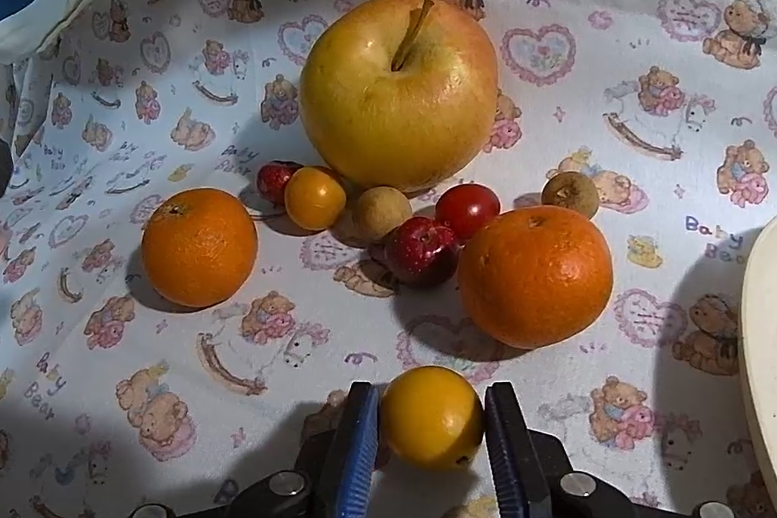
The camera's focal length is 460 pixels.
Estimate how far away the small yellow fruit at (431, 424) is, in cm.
11.9
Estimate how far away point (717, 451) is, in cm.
11.8
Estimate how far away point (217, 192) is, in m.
0.169
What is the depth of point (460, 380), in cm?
12.1
